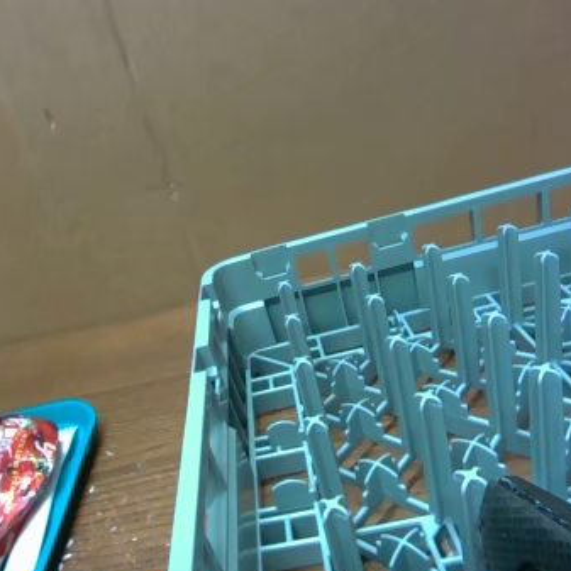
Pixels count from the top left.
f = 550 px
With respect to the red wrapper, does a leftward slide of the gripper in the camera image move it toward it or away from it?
toward it
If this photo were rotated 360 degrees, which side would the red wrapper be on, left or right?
left
